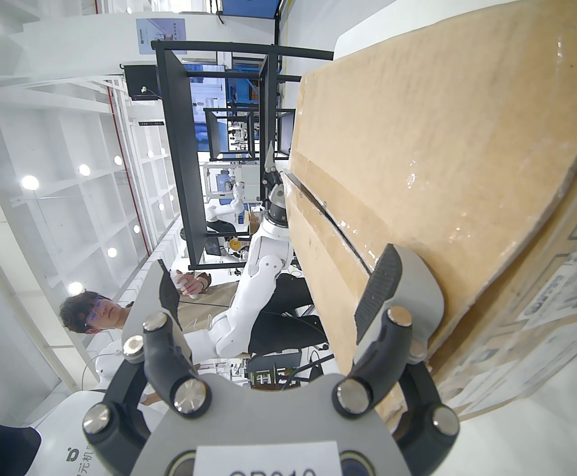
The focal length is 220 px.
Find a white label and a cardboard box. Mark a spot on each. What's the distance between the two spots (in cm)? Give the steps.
White label: pixel (303, 458), depth ≈ 4.5 cm
Cardboard box: pixel (453, 162), depth ≈ 7.4 cm
Offset across the image ≈ 9.4 cm
Depth offset = 7.4 - 4.5 = 2.9 cm
Distance = √(offset across the image² + depth offset²) = √(9.4² + 2.9²) = 9.8 cm
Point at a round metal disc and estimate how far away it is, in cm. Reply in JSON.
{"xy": [97, 417], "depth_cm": 5.8}
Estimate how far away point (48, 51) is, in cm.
259.2
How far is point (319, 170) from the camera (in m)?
0.202
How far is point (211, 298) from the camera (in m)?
1.051
